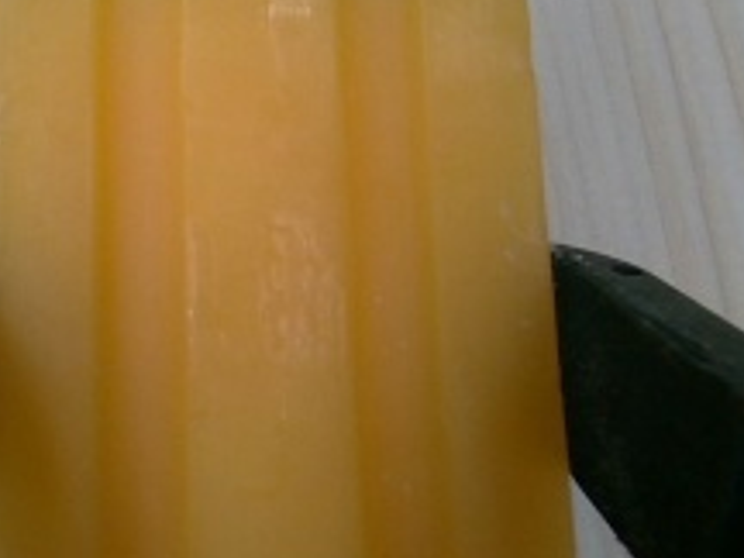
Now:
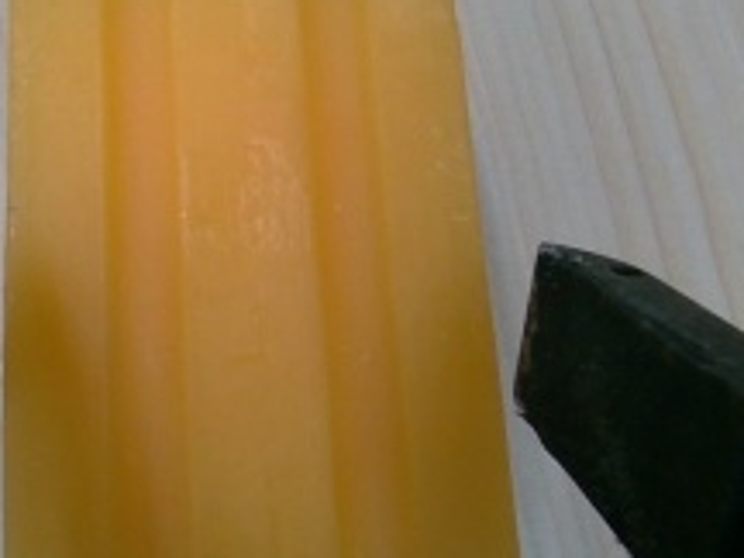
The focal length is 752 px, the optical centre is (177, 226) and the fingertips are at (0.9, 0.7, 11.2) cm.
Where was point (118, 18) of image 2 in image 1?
[115, 58]
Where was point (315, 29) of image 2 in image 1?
[356, 76]
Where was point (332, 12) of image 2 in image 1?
[378, 54]
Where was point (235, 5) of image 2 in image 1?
[260, 44]
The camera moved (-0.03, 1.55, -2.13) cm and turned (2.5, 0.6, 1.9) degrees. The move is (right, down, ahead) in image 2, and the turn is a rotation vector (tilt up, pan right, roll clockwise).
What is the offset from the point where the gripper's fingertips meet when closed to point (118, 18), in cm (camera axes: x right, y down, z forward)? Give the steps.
Match in image 1: (115, 58)
Lens distortion: small
With the camera's turn undone = (115, 58) rotated by (-2.5, -0.6, -1.9) degrees = (103, 94)
Parallax in y = 94 − 18 = 76 px
Pixels from centre = 94 − 226 = -132 px
Depth = (focal length × move down − pixels from centre × move ahead) ÷ parallax = (752 × 1.55 − (-132) × (-2.13)) ÷ 76 = (1165.6 − 281.16) ÷ 76 = 884.44 ÷ 76 = 11.6 cm
Right of the camera = (x − centre x) × depth ÷ focal length = (118 − 177) × 11.6 ÷ 752 = -0.9 cm
Down from the camera = (y − centre y) × depth ÷ focal length = (18 − 226) × 11.6 ÷ 752 = -3.2 cm
From the fingertips = (right, down, depth) − fingertips = (-0.9, -3.2, 11.6) − (0.9, 0.7, 11.2) = (-1.8, -3.9, 0.4) cm
Between the fingers? no
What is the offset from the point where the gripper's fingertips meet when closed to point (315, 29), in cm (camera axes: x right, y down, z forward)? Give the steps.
Match in image 1: (356, 76)
Lens distortion: small
With the camera's turn undone = (356, 76) rotated by (-2.5, -0.6, -1.9) degrees = (342, 105)
Parallax in y = 105 − 29 = 76 px
Pixels from centre = 105 − 226 = -121 px
Depth = (focal length × move down − pixels from centre × move ahead) ÷ parallax = (752 × 1.55 − (-121) × (-2.13)) ÷ 76 = (1165.6 − 257.73) ÷ 76 = 907.87 ÷ 76 = 11.9 cm
Right of the camera = (x − centre x) × depth ÷ focal length = (315 − 177) × 11.9 ÷ 752 = 2.2 cm
Down from the camera = (y − centre y) × depth ÷ focal length = (29 − 226) × 11.9 ÷ 752 = -3.1 cm
From the fingertips = (right, down, depth) − fingertips = (2.2, -3.1, 11.9) − (0.9, 0.7, 11.2) = (1.3, -3.8, 0.7) cm
Between the fingers? no
